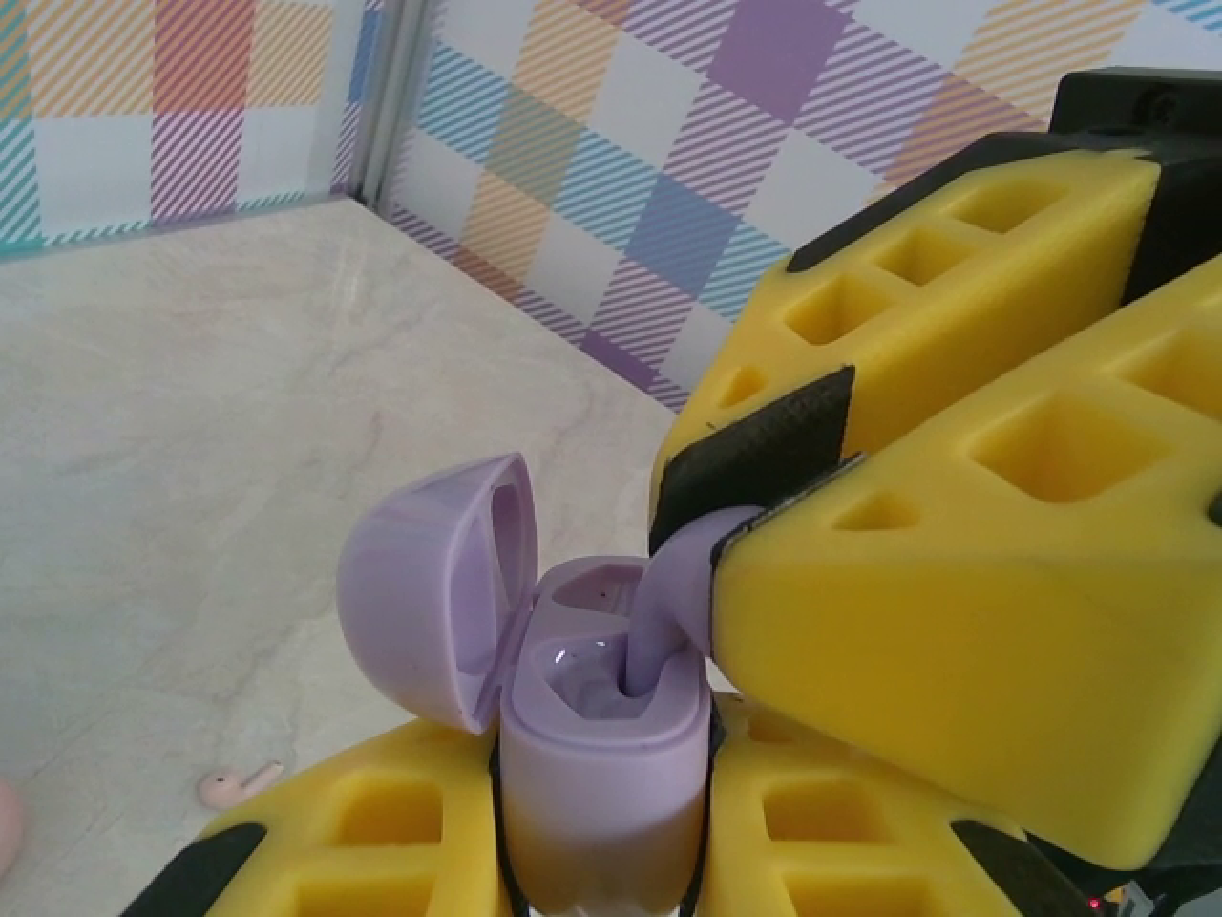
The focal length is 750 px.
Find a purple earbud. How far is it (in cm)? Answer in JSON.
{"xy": [669, 593], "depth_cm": 7.1}
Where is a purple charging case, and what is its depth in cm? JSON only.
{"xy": [596, 765], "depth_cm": 6.3}
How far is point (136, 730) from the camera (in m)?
0.320
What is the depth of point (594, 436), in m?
0.623
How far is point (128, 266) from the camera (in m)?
0.546
